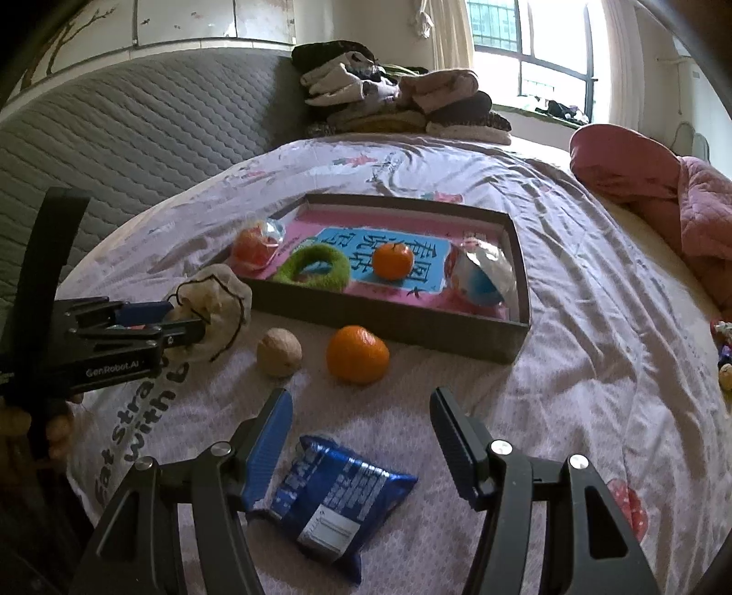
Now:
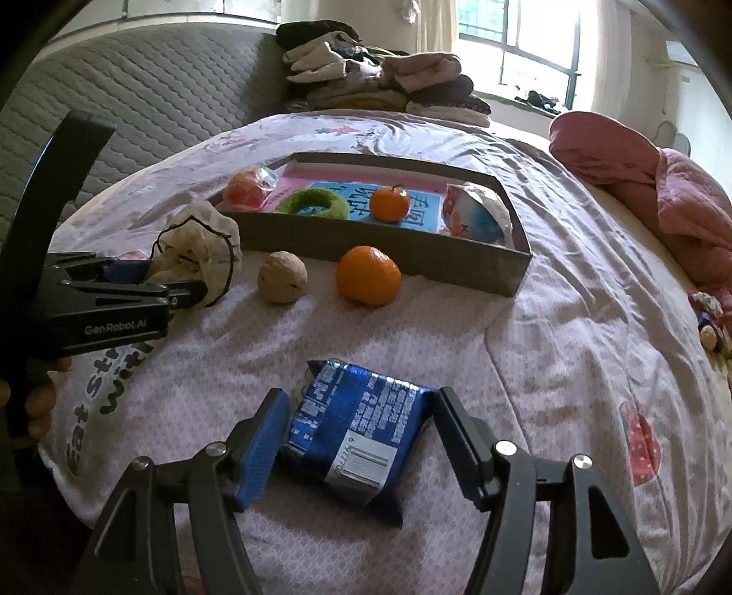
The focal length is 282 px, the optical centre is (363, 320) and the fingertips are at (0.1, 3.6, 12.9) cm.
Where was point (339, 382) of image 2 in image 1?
[319, 463]
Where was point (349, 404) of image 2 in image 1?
[325, 483]
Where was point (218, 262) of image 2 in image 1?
[228, 320]
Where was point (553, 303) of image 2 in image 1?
[552, 373]
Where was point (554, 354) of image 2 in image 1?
[542, 433]
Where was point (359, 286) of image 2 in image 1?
[346, 369]
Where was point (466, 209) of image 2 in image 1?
[465, 272]
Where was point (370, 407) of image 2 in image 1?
[342, 487]
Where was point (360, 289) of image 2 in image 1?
[347, 371]
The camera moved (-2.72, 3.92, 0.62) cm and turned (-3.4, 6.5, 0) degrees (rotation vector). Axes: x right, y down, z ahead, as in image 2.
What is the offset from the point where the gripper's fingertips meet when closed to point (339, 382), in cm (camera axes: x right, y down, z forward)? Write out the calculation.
In image 1: (319, 463)
Lens distortion: too large to triangulate
Depth by eye ≈ 11.9 cm
Right of the camera = (x - centre x) × depth / focal length = (339 - 363) × 11.9 / 282 = -1.0 cm
Down from the camera = (y - centre y) × depth / focal length = (382 - 320) × 11.9 / 282 = 2.6 cm
From the fingertips = (right, down, depth) - fingertips = (-1.0, 2.6, 11.9) - (0.1, 3.6, 12.9) = (-1.1, -1.0, -1.0) cm
Would the fingertips close on that exact spot? maybe
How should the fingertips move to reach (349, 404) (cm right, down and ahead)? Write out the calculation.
In image 1: (325, 483)
Lens distortion: too large to triangulate
Depth by eye ≈ 11.3 cm
Right of the camera = (x - centre x) × depth / focal length = (349 - 363) × 11.3 / 282 = -0.6 cm
Down from the camera = (y - centre y) × depth / focal length = (404 - 320) × 11.3 / 282 = 3.4 cm
From the fingertips = (right, down, depth) - fingertips = (-0.6, 3.4, 11.3) - (0.1, 3.6, 12.9) = (-0.7, -0.2, -1.6) cm
Would the fingertips close on that exact spot? yes
